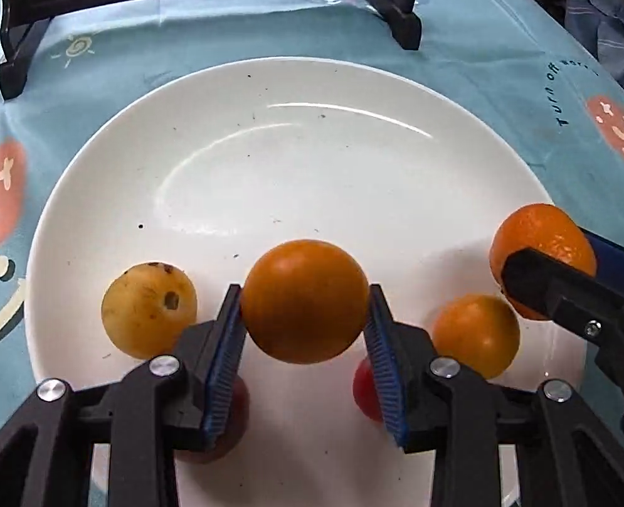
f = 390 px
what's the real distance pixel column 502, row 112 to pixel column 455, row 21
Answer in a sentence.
The estimated distance from pixel column 455, row 21 to pixel column 502, row 112 is 0.150 metres.
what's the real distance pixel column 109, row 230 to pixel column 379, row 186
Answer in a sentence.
The estimated distance from pixel column 379, row 186 to pixel column 109, row 230 is 0.143 metres.
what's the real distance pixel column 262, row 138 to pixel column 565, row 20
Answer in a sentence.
The estimated distance from pixel column 565, row 20 to pixel column 262, row 138 is 1.014 metres.
